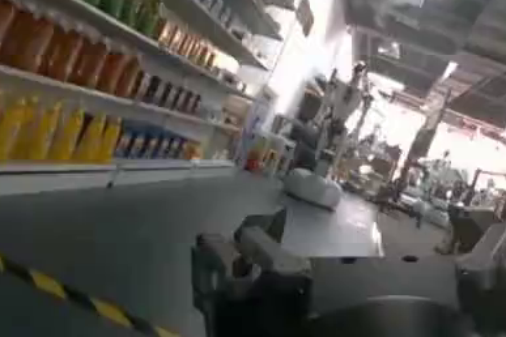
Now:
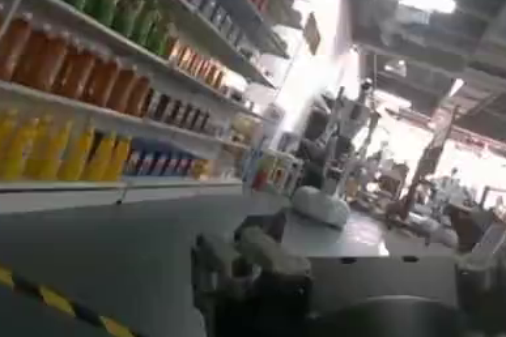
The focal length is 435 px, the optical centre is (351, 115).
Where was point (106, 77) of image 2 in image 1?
[95, 58]
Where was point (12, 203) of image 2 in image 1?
[0, 185]
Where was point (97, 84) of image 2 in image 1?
[85, 65]
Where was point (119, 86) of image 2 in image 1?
[108, 68]
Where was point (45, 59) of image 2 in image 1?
[30, 39]
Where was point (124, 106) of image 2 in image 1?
[114, 88]
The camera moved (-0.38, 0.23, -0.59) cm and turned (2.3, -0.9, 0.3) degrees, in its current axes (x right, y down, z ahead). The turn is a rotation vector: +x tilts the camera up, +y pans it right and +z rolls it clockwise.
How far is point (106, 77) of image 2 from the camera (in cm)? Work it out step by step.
Same point in image 1: (95, 58)
Lens distortion: small
With the camera's turn undone = (95, 58) rotated by (-2.3, 0.9, -0.3) degrees = (105, 77)
Shift in x = 105 - 106 = -1 px, too small to triangulate
Depth ≈ 175.8 cm
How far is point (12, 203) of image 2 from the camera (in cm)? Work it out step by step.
Same point in image 1: (0, 185)
Lens distortion: too large to triangulate
Depth ≈ 147.5 cm
